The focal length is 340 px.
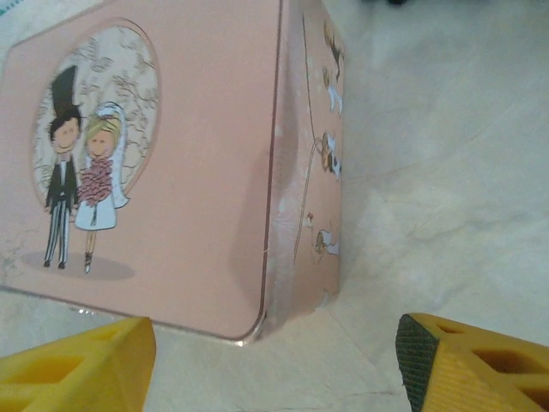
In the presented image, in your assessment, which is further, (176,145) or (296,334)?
(296,334)

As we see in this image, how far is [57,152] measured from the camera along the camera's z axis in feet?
0.667

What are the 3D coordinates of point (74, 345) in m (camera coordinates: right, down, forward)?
(-0.043, 0.031, 0.074)

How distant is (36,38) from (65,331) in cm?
25.0

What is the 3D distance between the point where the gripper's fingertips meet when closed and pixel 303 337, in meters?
0.120

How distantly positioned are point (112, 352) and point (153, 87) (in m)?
0.135

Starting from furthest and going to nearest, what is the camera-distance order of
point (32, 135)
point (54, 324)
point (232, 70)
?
point (54, 324), point (32, 135), point (232, 70)

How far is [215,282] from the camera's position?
136mm

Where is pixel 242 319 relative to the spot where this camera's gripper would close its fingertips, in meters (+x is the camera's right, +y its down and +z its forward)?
(-0.012, 0.008, 0.035)

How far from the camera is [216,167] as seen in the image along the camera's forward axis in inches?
5.61

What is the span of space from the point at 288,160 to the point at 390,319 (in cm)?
10.8

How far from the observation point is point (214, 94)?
0.486 feet

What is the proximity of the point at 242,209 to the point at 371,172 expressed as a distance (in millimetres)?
97

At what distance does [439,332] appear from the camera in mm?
77

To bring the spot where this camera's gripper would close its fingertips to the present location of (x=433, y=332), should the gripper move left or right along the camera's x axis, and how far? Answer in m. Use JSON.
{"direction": "right", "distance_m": 0.036}

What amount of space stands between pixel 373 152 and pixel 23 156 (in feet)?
0.743

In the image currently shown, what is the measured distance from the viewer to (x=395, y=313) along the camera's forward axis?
0.181 metres

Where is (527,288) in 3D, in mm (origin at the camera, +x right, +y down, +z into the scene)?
(120, 38, 155)

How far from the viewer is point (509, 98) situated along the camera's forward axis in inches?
6.63

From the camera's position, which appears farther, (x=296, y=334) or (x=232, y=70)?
(x=296, y=334)

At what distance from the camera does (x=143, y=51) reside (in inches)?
6.92

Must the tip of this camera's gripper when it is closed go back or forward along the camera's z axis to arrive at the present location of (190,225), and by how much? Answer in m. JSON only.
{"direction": "forward", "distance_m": 0.053}

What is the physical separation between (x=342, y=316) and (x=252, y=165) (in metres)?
0.111

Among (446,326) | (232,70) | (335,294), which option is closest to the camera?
(446,326)

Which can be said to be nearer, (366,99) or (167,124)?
(167,124)

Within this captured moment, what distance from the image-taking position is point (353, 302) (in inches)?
7.55

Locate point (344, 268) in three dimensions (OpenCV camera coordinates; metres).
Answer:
(0.043, 0.036, 0.197)
